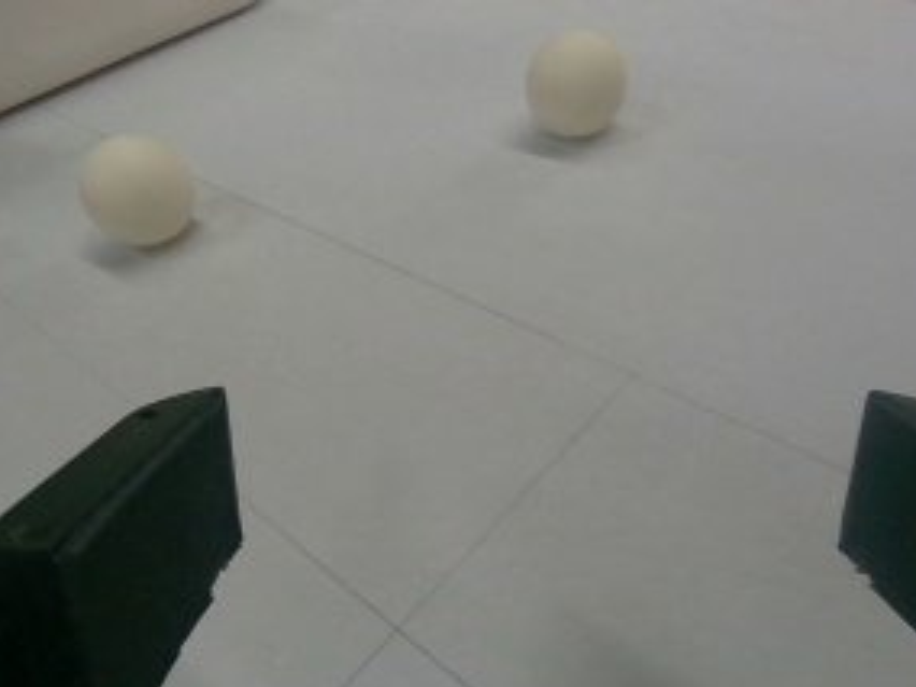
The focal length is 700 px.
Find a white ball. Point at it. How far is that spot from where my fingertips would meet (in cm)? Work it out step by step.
Where the fingertips would meet: pixel (528, 427), depth ~ 11.2 cm
White ball: pixel (140, 188), depth ~ 24.7 cm
Forward = object depth - fingertip depth = 24.7 - 11.2 = 13.5 cm
Right of the fingertips ~ -12.7 cm
Down from the fingertips ~ -7.7 cm
Straight-line distance = sqrt(forward**2 + right**2 + down**2) = sqrt(13.5**2 + (-12.7)**2 + (-7.7)**2) = 20.1 cm
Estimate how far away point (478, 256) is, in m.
0.241
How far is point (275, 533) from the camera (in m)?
0.171
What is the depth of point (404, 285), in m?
0.235
